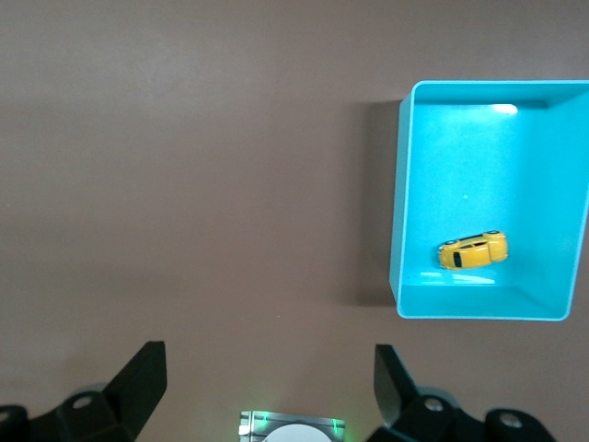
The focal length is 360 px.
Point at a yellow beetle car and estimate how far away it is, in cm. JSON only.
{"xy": [477, 250], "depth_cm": 54.1}
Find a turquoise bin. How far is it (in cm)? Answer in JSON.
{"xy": [493, 152], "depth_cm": 54.6}
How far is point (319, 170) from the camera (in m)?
0.57
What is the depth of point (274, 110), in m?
0.55
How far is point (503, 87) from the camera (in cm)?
45.1
